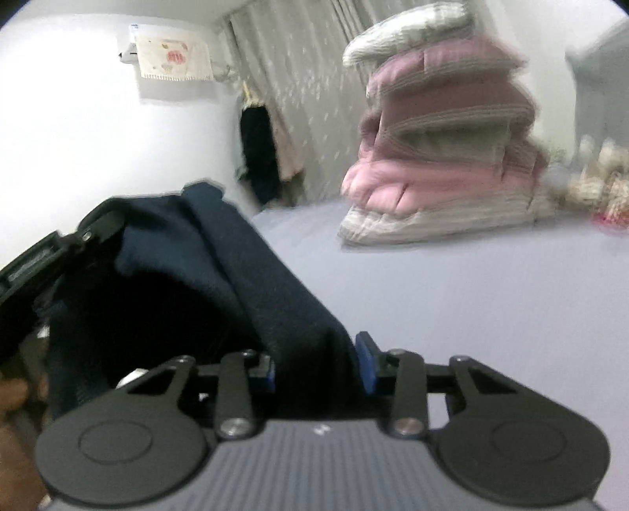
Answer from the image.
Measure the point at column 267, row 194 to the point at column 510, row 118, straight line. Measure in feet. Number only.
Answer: 7.4
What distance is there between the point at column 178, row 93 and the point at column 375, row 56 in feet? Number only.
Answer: 6.7
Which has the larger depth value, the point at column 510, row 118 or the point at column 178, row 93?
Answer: point at column 178, row 93
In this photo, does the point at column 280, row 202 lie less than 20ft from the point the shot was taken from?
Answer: Yes.
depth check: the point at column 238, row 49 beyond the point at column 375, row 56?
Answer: Yes.
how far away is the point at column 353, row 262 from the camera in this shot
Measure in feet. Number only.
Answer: 2.5
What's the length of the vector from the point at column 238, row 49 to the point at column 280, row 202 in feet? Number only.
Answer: 5.7
